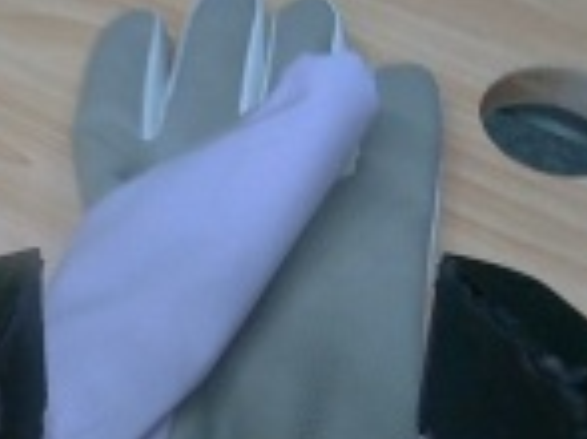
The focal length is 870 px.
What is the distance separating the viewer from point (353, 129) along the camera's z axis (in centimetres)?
23.4

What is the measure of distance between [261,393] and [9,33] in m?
0.19

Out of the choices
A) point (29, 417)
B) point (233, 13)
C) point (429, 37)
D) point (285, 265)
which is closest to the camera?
point (29, 417)

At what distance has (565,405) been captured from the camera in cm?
7.8

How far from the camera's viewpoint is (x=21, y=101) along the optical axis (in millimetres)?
297

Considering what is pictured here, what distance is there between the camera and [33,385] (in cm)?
8.6

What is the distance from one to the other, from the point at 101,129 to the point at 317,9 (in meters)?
0.09

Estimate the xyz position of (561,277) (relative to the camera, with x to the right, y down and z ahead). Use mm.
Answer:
(76, 17, 265)

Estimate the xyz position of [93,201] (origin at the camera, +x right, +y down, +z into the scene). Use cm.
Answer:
(-5.7, -0.5, 24.3)

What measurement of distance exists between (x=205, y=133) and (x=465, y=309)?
0.17 meters

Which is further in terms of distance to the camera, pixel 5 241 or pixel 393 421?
pixel 5 241

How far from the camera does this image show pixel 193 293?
208mm

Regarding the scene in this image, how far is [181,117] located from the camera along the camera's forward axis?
10.12 inches

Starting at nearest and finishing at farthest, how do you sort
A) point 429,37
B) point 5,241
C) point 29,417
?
point 29,417 → point 5,241 → point 429,37

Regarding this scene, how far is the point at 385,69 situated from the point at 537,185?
0.06m

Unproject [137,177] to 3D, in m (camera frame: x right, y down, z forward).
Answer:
(-0.044, -0.012, 0.239)

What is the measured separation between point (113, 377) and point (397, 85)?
0.14m

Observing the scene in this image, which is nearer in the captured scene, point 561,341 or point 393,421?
point 561,341

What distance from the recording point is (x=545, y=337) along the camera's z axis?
85 millimetres

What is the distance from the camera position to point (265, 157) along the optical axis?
0.22 meters

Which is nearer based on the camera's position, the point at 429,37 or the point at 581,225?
the point at 581,225

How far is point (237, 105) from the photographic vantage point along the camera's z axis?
0.865ft
